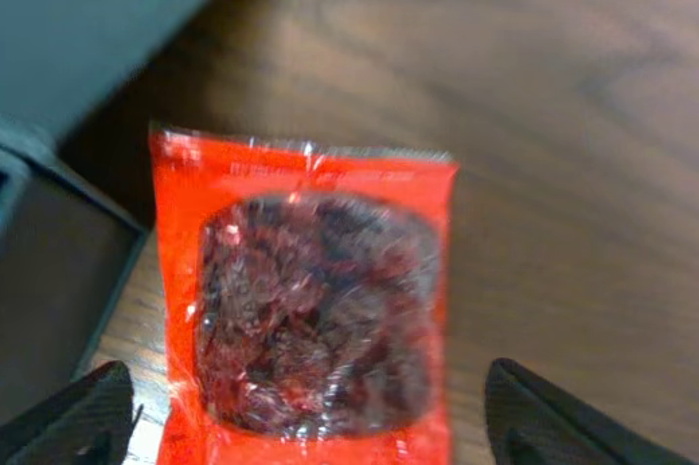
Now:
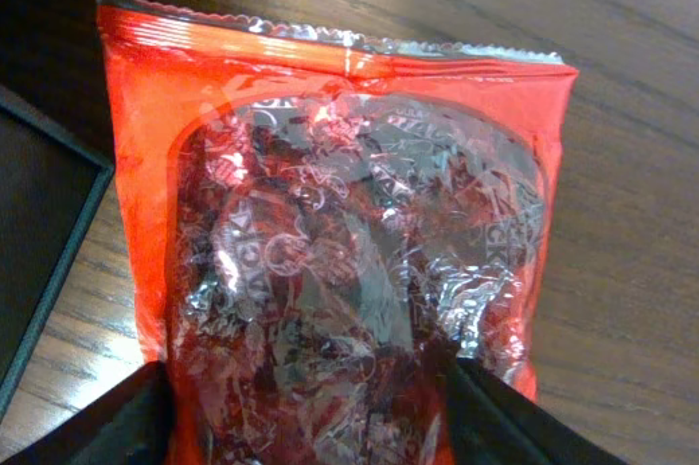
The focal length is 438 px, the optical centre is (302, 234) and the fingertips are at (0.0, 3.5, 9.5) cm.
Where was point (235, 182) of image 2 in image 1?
[235, 244]
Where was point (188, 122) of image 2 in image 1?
[209, 210]
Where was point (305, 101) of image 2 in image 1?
[281, 192]
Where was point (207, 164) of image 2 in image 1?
[222, 235]
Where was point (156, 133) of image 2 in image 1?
[188, 215]
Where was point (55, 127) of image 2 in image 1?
[123, 211]
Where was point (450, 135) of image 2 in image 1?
[374, 212]
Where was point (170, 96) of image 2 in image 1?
[197, 192]
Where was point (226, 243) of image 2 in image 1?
[229, 283]
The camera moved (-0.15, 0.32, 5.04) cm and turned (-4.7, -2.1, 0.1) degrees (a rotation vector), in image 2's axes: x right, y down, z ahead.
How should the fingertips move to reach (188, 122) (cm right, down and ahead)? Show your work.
Same point in image 1: (209, 210)
Lens distortion: small
Without the rotation = (209, 210) rotated by (4.7, 2.1, -0.1) degrees = (225, 174)
Shift in y = 174 - 122 = 52 px
Pixels from centre = 174 - 234 = -60 px
Depth = (focal length * move down - pixels from centre * move ahead) / shift = (438 * 0.32 - (-60) * 5.04) / 52 = (140.16 - (-302.4)) / 52 = 442.56 / 52 = 8.5 cm
Right of the camera = (x - centre x) * depth / focal length = (188 - 302) * 8.5 / 438 = -2.2 cm
Down from the camera = (y - centre y) * depth / focal length = (122 - 234) * 8.5 / 438 = -2.2 cm
Offset = (right, down, depth) - fingertips = (-2.2, -2.2, 8.5) - (0.0, 3.5, 9.5) = (-2.2, -5.7, -1.0) cm
If I closed now, would that point be between the fingertips? no
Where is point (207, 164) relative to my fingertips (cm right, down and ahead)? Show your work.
Same point in image 1: (222, 235)
Lens distortion: small
Without the rotation = (222, 235) rotated by (4.7, 2.1, -0.1) degrees = (238, 199)
Shift in y = 199 - 164 = 35 px
Pixels from centre = 199 - 234 = -35 px
Depth = (focal length * move down - pixels from centre * move ahead) / shift = (438 * 0.32 - (-35) * 5.04) / 35 = (140.16 - (-176.4)) / 35 = 316.56 / 35 = 9.0 cm
Right of the camera = (x - centre x) * depth / focal length = (207 - 302) * 9.0 / 438 = -2.0 cm
Down from the camera = (y - centre y) * depth / focal length = (164 - 234) * 9.0 / 438 = -1.4 cm
Offset = (right, down, depth) - fingertips = (-2.0, -1.4, 9.0) - (0.0, 3.5, 9.5) = (-2.0, -4.9, -0.5) cm
If I closed now, would that point be between the fingertips? no
